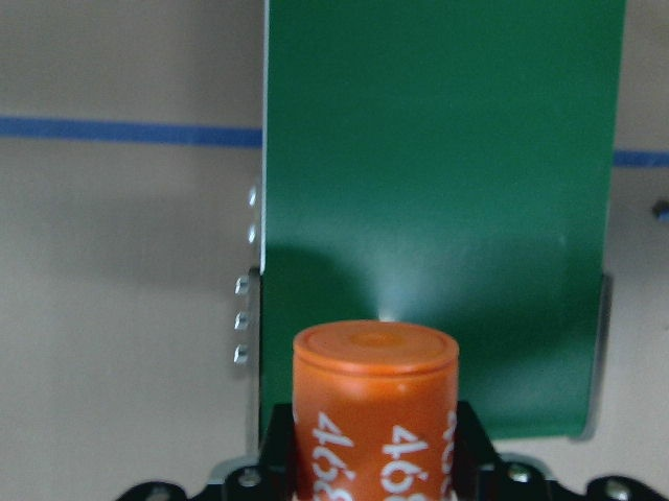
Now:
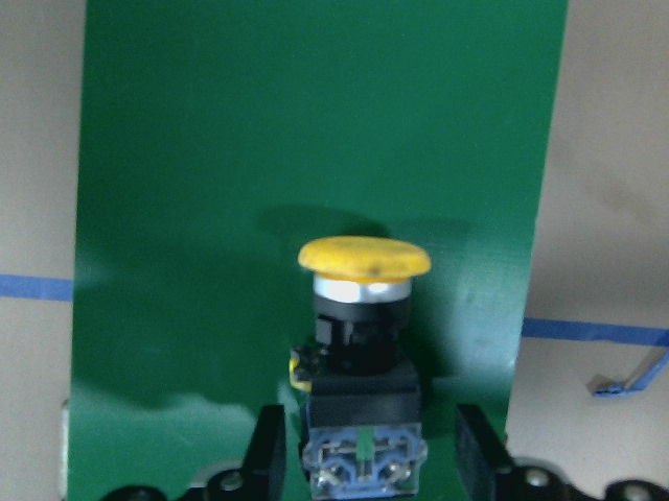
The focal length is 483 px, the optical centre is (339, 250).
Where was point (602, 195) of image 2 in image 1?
[650, 38]
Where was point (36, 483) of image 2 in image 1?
[186, 317]
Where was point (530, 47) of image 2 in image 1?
out of view
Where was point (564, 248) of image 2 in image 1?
[622, 87]
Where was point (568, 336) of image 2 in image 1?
[631, 166]
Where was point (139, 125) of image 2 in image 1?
out of view
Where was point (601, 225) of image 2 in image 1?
[651, 65]
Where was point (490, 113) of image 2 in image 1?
out of view
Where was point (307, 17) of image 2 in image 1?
out of view
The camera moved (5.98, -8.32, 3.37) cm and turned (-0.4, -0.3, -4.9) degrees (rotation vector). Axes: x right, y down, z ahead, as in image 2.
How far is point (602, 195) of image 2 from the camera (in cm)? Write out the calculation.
Same point in image 1: (650, 38)
Lens distortion: small
Without the rotation = (650, 38) rotated by (0.4, 0.3, 4.9) degrees = (672, 61)
Parallax in y = 61 − 195 = -134 px
Pixels from centre = 61 − 250 = -189 px
Depth = (focal length × move down − pixels from centre × move ahead) ÷ parallax = (483 × (-8.32) − (-189) × 3.37) ÷ (-134) = (-4018.56 − (-636.93)) ÷ (-134) = -3381.63 ÷ (-134) = 25.2 cm
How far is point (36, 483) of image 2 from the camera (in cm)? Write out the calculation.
Same point in image 1: (186, 317)
Lens distortion: small
Without the rotation = (186, 317) rotated by (0.4, 0.3, 4.9) degrees = (184, 300)
Parallax in y = 300 − 483 = -183 px
Pixels from centre = 300 − 250 = 50 px
Depth = (focal length × move down − pixels from centre × move ahead) ÷ parallax = (483 × (-8.32) − 50 × 3.37) ÷ (-183) = (-4018.56 − 168.5) ÷ (-183) = -4187.06 ÷ (-183) = 22.9 cm
